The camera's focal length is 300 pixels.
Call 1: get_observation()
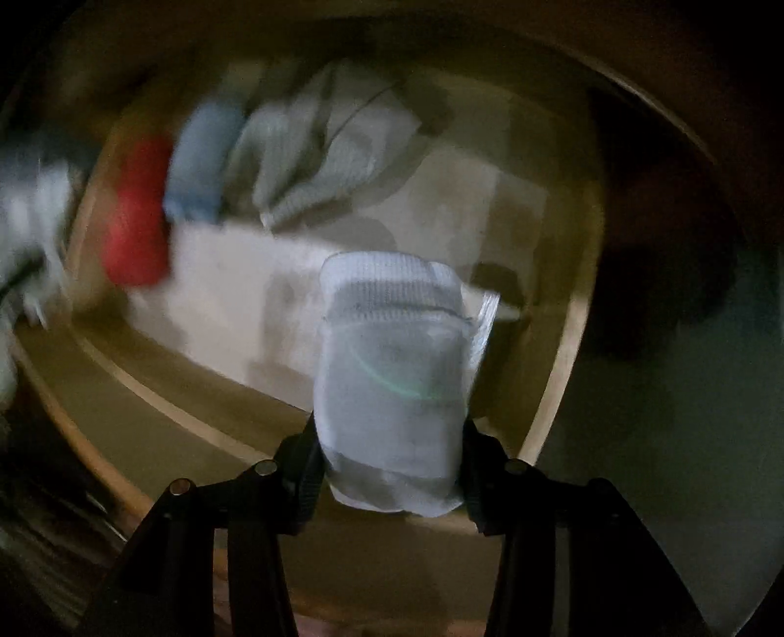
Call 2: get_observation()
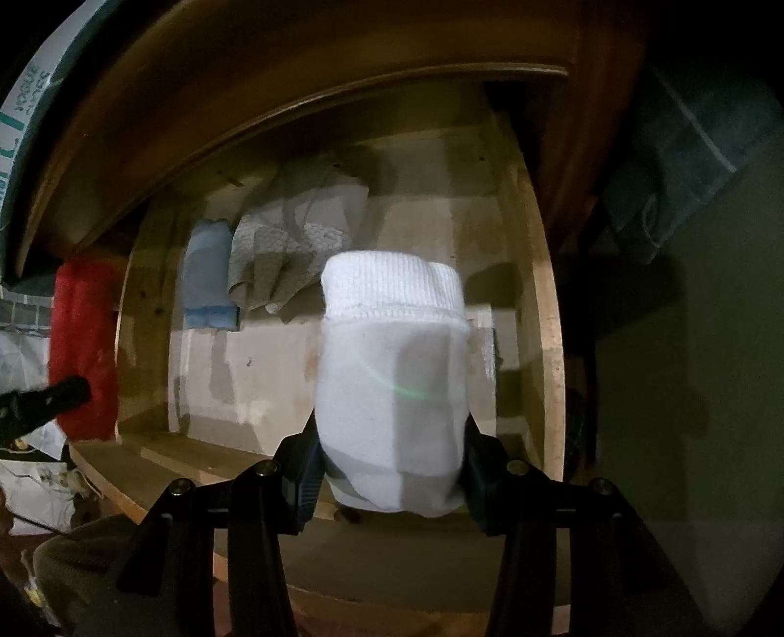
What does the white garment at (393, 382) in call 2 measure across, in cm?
5.1 centimeters
